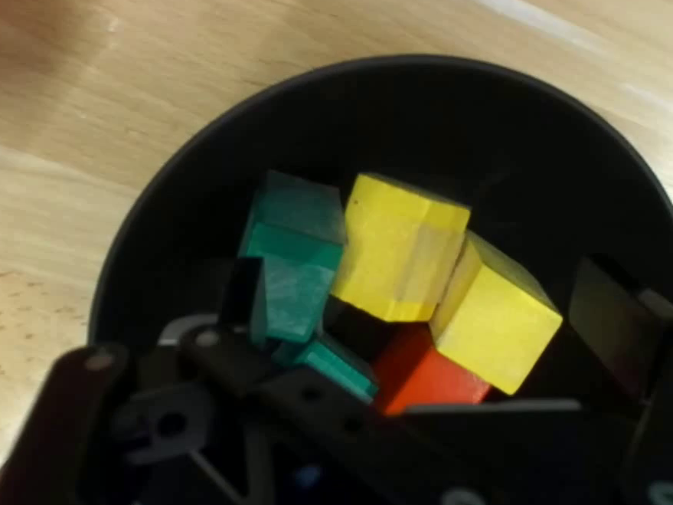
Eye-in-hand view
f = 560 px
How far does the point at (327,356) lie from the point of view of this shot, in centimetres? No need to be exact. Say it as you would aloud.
Nineteen centimetres
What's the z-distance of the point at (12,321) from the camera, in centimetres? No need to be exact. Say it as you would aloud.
Twenty-one centimetres
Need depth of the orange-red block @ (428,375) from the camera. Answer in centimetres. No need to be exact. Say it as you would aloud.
Nineteen centimetres
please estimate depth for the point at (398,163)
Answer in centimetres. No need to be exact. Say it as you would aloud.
Nineteen centimetres
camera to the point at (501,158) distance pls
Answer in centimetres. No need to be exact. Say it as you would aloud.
Nineteen centimetres
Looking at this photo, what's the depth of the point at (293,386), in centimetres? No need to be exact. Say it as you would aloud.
Nine centimetres
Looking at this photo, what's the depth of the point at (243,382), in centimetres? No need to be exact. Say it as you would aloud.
Ten centimetres
